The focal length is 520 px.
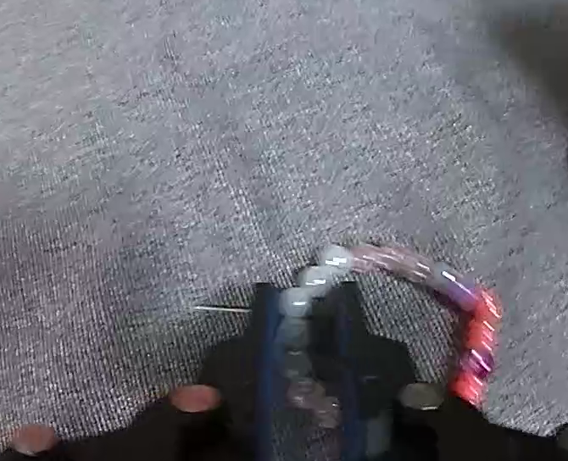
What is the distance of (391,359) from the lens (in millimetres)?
98

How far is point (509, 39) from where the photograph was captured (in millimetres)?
173

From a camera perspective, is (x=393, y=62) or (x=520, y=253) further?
(x=393, y=62)

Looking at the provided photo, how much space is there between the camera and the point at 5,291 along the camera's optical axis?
132 mm

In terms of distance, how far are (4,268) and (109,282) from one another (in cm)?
3.4

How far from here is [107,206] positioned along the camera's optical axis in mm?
143

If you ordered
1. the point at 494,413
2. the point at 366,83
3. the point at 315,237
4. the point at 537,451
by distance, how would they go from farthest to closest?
1. the point at 366,83
2. the point at 315,237
3. the point at 494,413
4. the point at 537,451

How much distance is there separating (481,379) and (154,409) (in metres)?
0.079

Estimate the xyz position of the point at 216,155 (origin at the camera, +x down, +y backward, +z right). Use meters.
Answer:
(-0.022, -0.149, -0.020)

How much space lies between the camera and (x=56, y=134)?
15.3 centimetres

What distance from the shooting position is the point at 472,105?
0.158 metres

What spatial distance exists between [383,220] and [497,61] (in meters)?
0.080

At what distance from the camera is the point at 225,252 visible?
5.37 inches

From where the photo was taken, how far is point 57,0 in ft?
0.594

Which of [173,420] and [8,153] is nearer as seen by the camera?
[173,420]

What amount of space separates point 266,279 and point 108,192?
5.3 cm

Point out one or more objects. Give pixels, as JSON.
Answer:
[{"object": "beaded bracelet", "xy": [405, 313]}]

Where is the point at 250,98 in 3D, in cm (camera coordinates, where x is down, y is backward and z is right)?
(-4.1, -15.8, -1.1)
